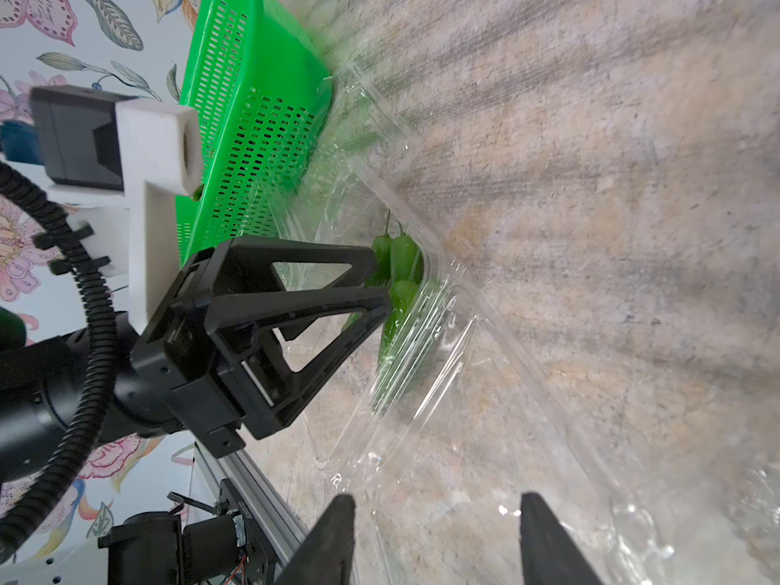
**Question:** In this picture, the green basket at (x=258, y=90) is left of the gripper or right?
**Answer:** It's left for the green basket at (x=258, y=90).

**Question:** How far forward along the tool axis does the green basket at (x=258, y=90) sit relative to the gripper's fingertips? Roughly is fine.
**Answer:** Around 32 cm to go.

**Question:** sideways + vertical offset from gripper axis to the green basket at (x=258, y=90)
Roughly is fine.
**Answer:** It's 16 cm left and 10 cm up in the gripper's frame.

